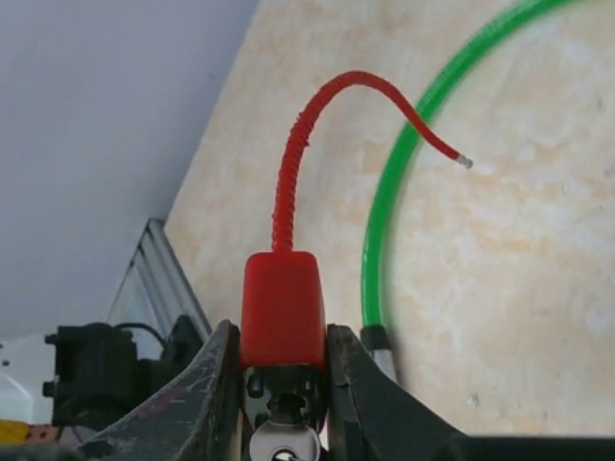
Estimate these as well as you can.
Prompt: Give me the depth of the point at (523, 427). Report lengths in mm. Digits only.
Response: 303

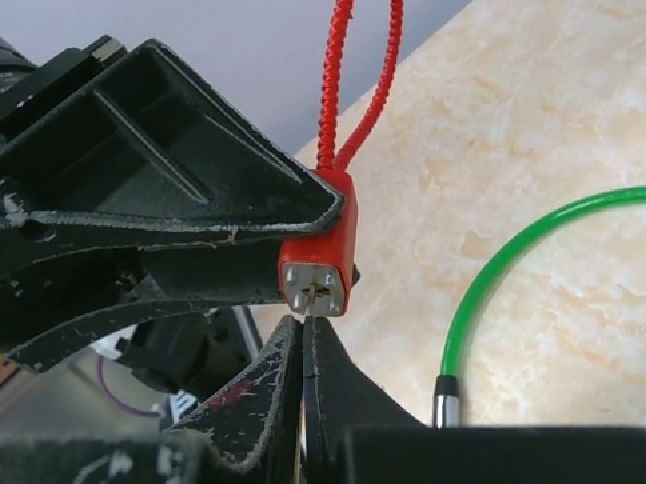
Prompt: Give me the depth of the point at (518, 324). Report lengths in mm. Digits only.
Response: 483

